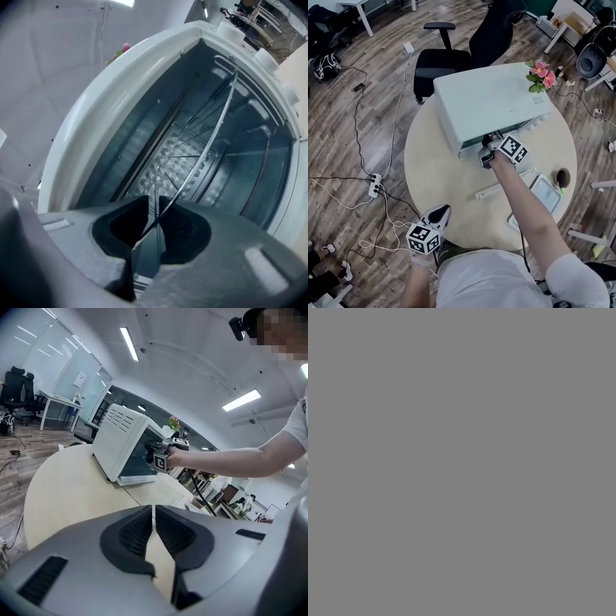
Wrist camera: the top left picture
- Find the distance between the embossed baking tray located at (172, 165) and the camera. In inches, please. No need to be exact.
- About 11 inches.
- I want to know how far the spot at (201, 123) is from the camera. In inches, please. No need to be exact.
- About 9 inches.
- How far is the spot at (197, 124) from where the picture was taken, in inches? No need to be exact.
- About 9 inches.
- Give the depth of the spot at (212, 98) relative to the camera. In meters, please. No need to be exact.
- About 0.13 meters.
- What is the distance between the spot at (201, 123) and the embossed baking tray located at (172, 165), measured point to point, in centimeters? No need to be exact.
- About 15 centimeters.
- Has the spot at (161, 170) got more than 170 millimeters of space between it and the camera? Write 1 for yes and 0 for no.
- 1
